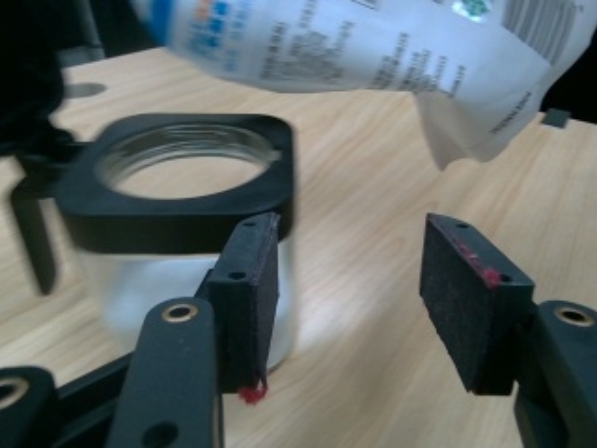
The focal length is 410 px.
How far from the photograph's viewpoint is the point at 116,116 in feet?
1.229

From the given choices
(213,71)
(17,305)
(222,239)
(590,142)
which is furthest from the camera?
(590,142)

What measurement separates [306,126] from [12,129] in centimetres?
26.6

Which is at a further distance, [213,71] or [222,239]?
[213,71]

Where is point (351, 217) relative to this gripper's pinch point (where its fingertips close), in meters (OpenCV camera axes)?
(0.020, -0.012, 0.138)

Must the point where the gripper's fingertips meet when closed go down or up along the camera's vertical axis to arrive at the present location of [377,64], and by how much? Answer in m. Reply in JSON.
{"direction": "up", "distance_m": 0.060}

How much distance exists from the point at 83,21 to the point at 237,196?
5.726 feet

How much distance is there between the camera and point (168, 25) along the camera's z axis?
13.1 centimetres

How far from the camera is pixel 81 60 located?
1.555m

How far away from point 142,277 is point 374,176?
0.651 ft

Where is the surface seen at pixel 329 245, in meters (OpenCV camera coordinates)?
(0.018, 0.012, 0.229)

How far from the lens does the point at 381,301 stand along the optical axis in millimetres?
195

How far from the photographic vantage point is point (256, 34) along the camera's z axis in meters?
0.130

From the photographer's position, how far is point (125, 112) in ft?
1.248

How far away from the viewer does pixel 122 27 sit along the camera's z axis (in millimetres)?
1608

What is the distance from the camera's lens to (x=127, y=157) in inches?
5.92

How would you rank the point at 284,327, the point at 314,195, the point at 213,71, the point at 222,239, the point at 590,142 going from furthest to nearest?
the point at 590,142
the point at 314,195
the point at 284,327
the point at 213,71
the point at 222,239

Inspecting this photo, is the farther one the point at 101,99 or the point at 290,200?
the point at 101,99

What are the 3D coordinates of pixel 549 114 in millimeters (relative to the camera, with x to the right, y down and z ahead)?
(243, -106, 382)

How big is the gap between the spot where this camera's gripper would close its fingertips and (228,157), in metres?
0.074

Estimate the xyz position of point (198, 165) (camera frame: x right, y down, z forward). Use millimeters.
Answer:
(-40, -24, 165)

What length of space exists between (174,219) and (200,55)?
0.197ft

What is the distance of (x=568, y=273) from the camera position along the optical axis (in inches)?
8.32

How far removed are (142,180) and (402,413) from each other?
13.1cm

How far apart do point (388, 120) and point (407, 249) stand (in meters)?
0.188

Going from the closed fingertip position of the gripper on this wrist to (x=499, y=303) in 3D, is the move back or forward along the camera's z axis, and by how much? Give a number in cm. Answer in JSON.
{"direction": "back", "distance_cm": 5.2}
